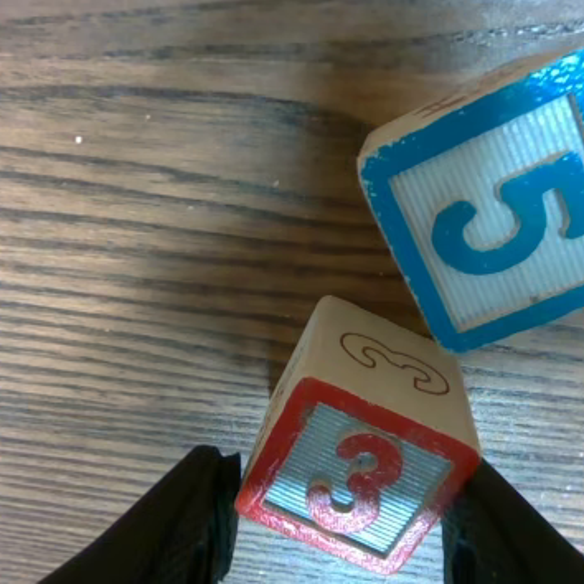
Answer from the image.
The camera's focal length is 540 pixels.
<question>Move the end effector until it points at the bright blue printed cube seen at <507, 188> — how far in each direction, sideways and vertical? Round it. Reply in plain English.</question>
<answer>0.02 m to the right and 0.05 m up to line up with the bright blue printed cube seen at <507, 188>.</answer>
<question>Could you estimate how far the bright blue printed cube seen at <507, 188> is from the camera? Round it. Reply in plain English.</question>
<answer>0.06 m, roughly.</answer>
